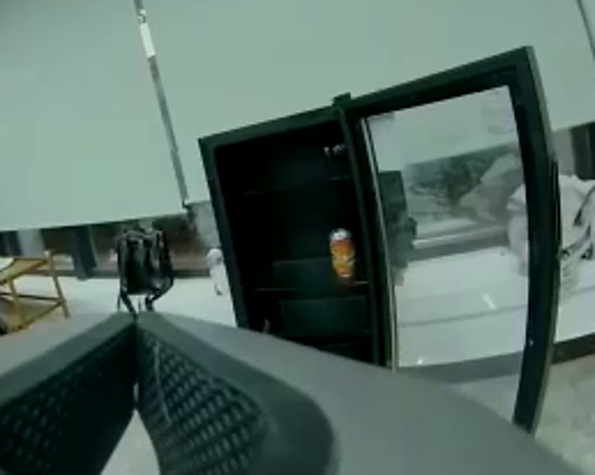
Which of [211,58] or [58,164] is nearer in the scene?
[211,58]

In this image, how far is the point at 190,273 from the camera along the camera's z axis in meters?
1.751

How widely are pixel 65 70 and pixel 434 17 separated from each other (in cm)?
172.1

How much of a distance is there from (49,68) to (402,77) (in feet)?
5.676

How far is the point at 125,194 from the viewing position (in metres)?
1.555

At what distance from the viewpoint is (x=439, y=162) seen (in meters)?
0.722

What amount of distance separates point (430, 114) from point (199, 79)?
1.021 meters

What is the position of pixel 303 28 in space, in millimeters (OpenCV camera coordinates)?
(72, -783, 1237)

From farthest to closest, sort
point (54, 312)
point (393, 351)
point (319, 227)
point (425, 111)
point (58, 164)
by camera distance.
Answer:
point (58, 164) > point (54, 312) > point (319, 227) > point (393, 351) > point (425, 111)

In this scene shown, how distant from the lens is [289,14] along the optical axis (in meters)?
1.221

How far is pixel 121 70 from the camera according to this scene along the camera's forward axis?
4.423 ft

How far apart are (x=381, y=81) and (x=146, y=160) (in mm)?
1060

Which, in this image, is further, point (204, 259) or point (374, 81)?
point (204, 259)

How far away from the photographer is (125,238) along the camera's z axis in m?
1.536

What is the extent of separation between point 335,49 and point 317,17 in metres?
0.144

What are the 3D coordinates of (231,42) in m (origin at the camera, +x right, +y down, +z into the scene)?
(-0.221, -0.785, 1.273)

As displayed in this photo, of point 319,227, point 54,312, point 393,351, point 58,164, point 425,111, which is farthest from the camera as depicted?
point 58,164

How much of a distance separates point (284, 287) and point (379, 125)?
688mm

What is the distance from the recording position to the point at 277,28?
1241mm

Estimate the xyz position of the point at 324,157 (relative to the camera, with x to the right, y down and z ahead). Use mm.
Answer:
(73, -198, 915)

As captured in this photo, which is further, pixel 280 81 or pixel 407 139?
pixel 280 81

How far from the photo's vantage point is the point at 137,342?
101mm

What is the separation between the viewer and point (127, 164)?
4.932 ft
